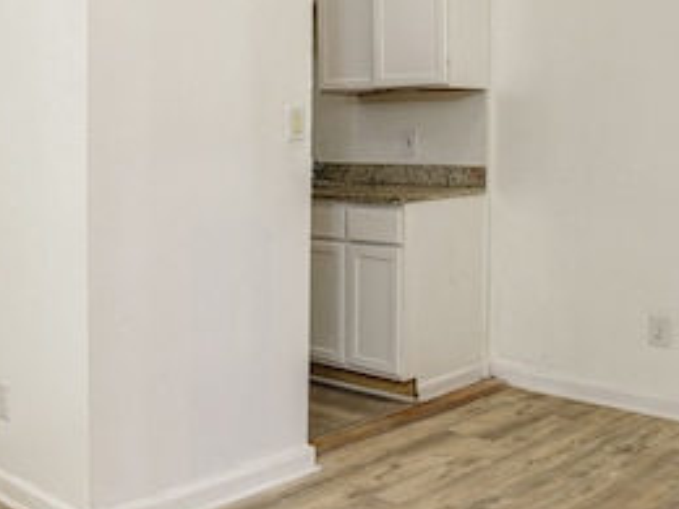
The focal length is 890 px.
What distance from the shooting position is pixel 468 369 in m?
4.59

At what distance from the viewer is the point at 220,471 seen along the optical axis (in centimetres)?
304

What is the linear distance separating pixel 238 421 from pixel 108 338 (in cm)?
64

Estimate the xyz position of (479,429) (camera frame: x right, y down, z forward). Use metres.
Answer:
(0.55, 0.71, 3.97)

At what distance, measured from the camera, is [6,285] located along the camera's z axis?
2.88 m

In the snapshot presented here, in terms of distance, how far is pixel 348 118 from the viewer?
502 cm

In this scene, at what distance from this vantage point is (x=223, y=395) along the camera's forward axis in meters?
3.02

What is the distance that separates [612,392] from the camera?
439 centimetres

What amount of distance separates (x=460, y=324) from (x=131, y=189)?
2.26m

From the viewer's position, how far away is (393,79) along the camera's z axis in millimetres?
4376

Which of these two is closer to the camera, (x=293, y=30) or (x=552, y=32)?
(x=293, y=30)

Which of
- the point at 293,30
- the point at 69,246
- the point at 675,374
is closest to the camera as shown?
the point at 69,246

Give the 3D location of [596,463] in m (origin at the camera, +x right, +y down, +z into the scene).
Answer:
(0.92, 0.76, 3.64)

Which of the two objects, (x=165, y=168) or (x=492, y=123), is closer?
(x=165, y=168)

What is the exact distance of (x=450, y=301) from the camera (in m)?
4.40

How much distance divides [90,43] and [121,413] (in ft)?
3.71

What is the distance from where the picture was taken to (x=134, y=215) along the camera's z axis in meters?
2.68

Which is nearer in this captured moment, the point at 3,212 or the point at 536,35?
the point at 3,212

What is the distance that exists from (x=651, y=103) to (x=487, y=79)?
76cm

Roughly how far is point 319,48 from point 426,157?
803mm

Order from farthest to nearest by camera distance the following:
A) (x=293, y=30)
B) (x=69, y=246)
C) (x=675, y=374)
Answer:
(x=675, y=374) > (x=293, y=30) > (x=69, y=246)

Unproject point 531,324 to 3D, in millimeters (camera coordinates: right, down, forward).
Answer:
(899, 324, 4624)

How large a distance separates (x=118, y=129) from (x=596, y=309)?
8.67ft
